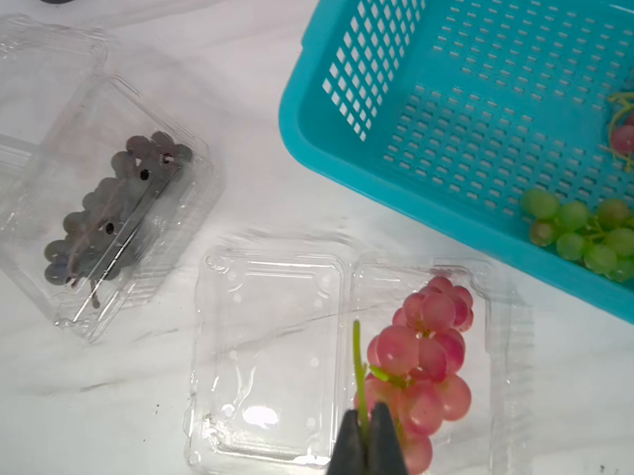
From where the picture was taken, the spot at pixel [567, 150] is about 26.3 cm away.
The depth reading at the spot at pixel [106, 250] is 31.1 cm.
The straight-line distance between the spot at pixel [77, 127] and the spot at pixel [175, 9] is 15.1 cm.
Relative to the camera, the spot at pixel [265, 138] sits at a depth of 33.8 cm.
